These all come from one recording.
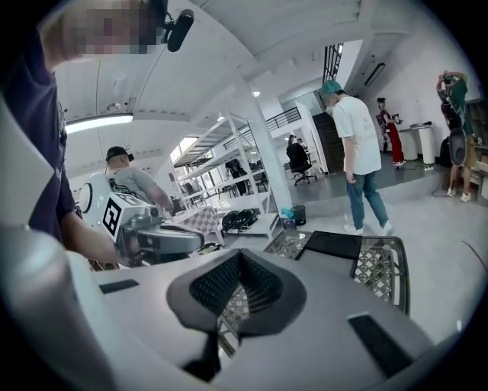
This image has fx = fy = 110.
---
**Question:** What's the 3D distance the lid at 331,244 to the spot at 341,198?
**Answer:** Just about 1.3 meters.

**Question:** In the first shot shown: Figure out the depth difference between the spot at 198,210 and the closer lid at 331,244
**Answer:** Close to 1.3 meters.

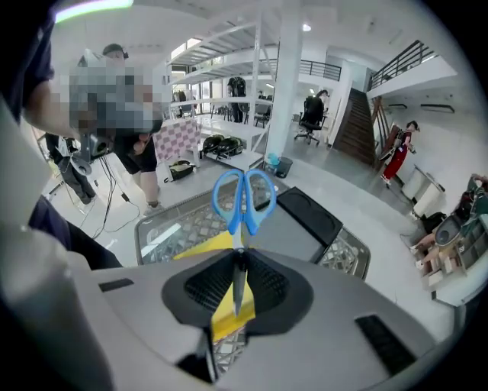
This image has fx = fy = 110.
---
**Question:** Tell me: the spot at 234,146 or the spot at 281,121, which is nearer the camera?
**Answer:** The spot at 281,121 is the nearer one.

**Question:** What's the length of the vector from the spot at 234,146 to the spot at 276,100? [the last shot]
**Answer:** Somewhere around 0.8 meters.

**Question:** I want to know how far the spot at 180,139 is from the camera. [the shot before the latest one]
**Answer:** It's about 2.6 meters away.

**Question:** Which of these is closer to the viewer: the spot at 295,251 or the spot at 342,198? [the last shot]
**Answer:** The spot at 295,251 is in front.

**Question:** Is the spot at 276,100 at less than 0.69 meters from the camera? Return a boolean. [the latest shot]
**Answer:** False

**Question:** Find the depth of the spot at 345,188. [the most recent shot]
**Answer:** Around 1.2 meters.

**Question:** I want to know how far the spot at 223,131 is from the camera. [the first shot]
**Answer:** That's 1.5 meters.

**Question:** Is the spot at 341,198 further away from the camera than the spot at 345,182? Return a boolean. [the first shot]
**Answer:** False

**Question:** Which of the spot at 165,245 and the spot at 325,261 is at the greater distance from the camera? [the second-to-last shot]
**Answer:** That's the spot at 325,261.

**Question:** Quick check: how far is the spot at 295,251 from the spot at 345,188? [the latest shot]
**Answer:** approx 1.5 meters

